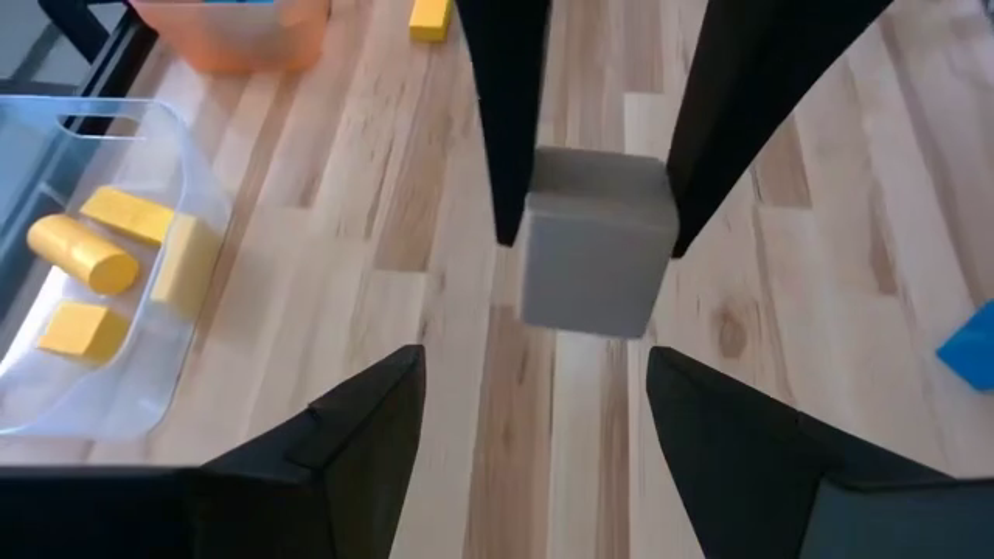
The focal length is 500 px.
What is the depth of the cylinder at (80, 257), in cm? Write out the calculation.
Actual span ≈ 2.8 cm
Edges: (70, 273), (95, 234)
Span in pixels = sqrt((95 - 70)^2 + (273 - 234)^2) = 46 px
Distance = focal length * actual span / span in pixels = 500 * 2.8 / 46 = 30.4 cm
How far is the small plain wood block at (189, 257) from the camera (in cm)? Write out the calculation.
Actual span ≈ 5.9 cm
Edges: (174, 309), (200, 221)
Span in pixels = sqrt((200 - 174)^2 + (309 - 221)^2) = 92 px
Distance = focal length * actual span / span in pixels = 500 * 5.9 / 92 = 32.1 cm
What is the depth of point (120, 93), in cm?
40.7
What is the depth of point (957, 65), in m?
0.405
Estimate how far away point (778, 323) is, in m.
0.313
